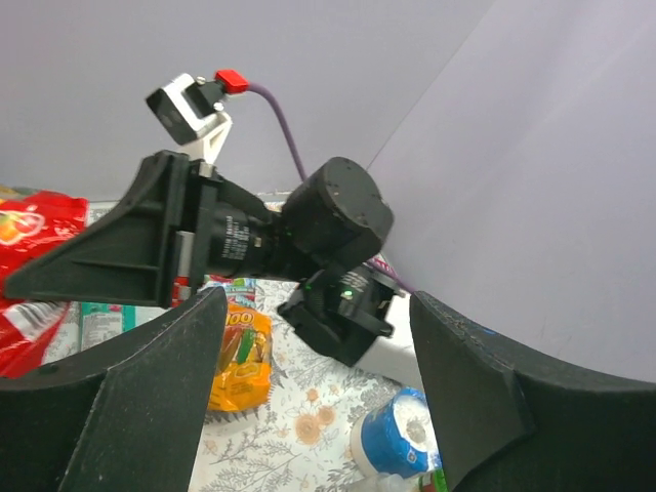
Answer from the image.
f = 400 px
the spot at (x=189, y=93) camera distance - 269 millimetres
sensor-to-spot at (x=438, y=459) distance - 585 millimetres
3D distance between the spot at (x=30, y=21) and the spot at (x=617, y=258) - 885 millimetres
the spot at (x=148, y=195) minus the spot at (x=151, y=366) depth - 164 millimetres
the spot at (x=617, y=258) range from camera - 647 millimetres
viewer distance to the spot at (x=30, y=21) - 458 millimetres
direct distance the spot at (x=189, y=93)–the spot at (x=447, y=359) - 244 millimetres
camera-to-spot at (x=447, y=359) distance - 106 millimetres
